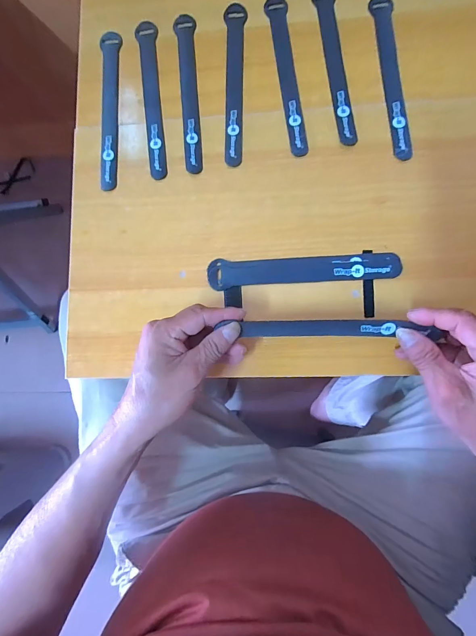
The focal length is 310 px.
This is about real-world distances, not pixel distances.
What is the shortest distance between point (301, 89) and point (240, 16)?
0.120m

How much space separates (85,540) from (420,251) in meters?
0.423

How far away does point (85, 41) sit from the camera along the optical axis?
1.255ft

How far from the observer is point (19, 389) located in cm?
101.2

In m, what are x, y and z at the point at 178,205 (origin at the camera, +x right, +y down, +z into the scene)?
(-0.068, -0.130, 0.358)

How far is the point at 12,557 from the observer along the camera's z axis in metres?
0.256

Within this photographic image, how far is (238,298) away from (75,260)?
195 millimetres

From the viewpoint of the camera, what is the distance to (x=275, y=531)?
30.9 cm

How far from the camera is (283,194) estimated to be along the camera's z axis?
351mm

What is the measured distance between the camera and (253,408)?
40.24 inches

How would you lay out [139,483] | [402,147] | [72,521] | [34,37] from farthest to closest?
1. [34,37]
2. [139,483]
3. [402,147]
4. [72,521]

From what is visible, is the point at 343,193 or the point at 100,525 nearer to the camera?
the point at 100,525

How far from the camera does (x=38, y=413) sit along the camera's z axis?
3.492ft

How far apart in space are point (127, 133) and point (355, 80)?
26.9cm

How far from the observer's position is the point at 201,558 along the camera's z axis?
0.962 ft

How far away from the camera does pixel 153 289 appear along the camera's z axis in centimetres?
35.3

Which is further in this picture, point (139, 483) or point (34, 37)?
point (34, 37)

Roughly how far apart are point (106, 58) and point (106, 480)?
47.0cm

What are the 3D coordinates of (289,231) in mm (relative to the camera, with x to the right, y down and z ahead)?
(58, -96, 346)

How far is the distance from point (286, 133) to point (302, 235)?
11.9 cm

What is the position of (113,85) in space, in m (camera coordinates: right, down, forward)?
(-0.150, -0.282, 0.378)

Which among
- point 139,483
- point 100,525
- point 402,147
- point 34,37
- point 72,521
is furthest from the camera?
point 34,37
